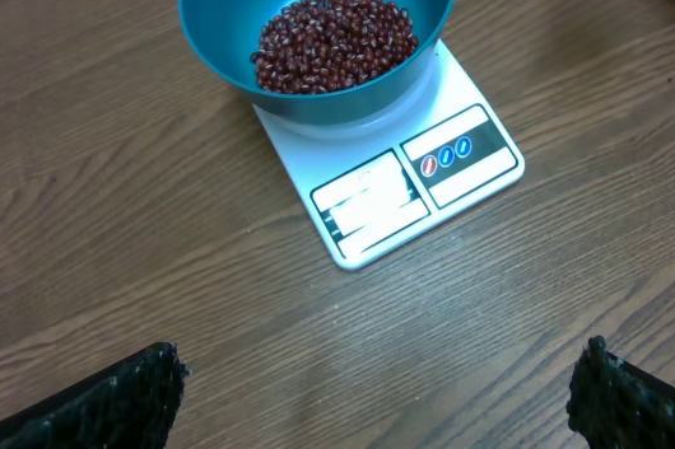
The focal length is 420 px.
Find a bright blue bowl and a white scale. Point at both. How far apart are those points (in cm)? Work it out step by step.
Bright blue bowl: pixel (224, 15), depth ≈ 27.9 cm
White scale: pixel (391, 169), depth ≈ 29.3 cm
Offset in the image plane ≈ 15.3 cm
Depth offset = 29.3 - 27.9 = 1.4 cm
Total distance = sqrt(offset in the image plane^2 + depth offset^2) = sqrt(15.3^2 + 1.4^2) = 15.4 cm
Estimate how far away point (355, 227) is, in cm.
28.6
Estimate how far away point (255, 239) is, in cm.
30.7
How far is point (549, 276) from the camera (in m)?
0.283
